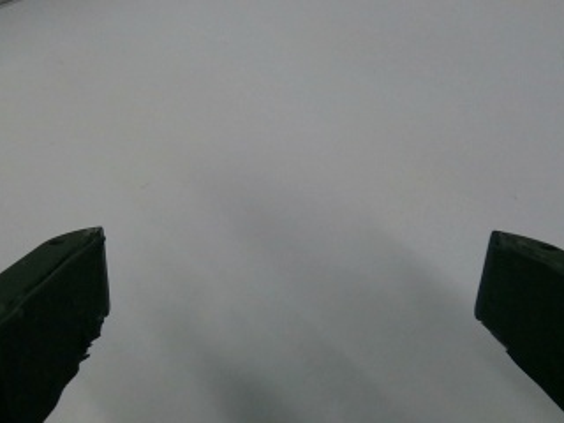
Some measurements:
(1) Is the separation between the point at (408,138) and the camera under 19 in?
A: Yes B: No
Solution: A
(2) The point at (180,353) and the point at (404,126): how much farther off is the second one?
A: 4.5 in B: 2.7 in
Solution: B
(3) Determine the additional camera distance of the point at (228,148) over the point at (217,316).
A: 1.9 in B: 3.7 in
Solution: A
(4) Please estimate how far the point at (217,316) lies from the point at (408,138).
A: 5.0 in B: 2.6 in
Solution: A
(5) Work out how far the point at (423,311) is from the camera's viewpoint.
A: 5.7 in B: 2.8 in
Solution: A
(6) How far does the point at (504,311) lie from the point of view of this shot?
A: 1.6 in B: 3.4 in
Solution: B
